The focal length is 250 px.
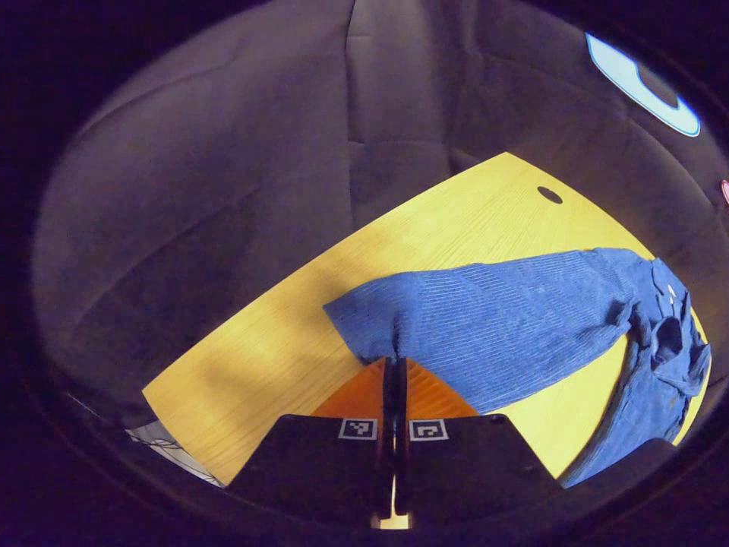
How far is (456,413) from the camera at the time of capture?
7.9cm

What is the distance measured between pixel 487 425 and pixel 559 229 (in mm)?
347

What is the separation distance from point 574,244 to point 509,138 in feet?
0.930

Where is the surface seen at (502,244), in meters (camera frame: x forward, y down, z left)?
(0.247, -0.040, -0.158)

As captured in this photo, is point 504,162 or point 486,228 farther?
point 504,162

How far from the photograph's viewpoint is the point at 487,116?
0.349 metres

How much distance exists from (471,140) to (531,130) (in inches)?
5.67

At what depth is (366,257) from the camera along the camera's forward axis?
238 mm

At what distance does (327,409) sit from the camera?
90 mm

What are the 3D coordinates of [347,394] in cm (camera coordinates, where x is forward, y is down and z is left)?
(10.2, 6.5, 1.0)

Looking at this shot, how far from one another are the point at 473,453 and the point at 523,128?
21.34 inches

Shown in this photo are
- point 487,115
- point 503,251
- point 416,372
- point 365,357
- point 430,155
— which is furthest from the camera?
point 430,155

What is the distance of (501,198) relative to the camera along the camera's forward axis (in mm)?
303

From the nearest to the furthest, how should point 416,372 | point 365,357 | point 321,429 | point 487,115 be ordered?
1. point 321,429
2. point 416,372
3. point 365,357
4. point 487,115

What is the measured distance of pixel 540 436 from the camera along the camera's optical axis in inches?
4.43

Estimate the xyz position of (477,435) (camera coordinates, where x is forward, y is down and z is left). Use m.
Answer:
(0.059, 0.063, -0.036)

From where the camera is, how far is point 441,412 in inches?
3.20

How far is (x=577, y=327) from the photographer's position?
6.66 inches

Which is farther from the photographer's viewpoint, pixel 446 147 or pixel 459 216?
pixel 446 147

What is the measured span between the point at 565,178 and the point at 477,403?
484mm

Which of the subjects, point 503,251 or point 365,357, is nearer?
point 365,357

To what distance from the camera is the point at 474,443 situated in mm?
55

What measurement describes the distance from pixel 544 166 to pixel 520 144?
2.78 inches
